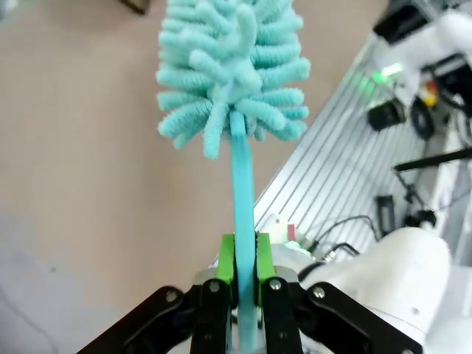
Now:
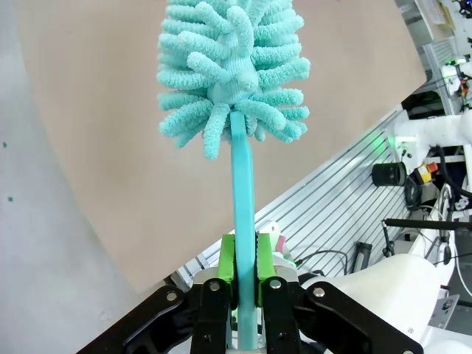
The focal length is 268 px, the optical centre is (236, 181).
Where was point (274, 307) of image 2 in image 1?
on the gripper
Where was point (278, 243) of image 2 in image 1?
[289, 232]
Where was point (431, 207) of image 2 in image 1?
[446, 128]
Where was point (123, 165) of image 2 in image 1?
[100, 234]
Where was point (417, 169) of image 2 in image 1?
[416, 95]
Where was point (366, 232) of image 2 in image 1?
[383, 183]
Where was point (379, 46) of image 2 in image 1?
out of view
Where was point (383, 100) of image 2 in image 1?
[346, 45]
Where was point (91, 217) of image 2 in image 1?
[93, 286]
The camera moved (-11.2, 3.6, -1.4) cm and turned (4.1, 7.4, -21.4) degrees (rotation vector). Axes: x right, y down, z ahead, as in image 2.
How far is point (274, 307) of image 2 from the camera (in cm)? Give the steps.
Same point in image 1: it moves with the camera, so can't triangulate
Depth by eye ≈ 9.4 cm
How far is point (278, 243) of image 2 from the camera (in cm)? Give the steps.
Same point in image 1: (289, 232)
Lens distortion: small
With the camera's turn undone = (289, 232) rotated by (-4.1, -7.4, 21.4) degrees = (229, 261)
Shift in x = 229 - 278 = -49 px
Pixels from centre = 229 - 236 = -7 px
Depth = (focal length · move right - pixels from centre · move ahead) / shift = (268 · (-11.2) - (-7) · (-1.4)) / (-49) = (-3001.6 - 9.8) / (-49) = -3011.4 / (-49) = 61.5 cm
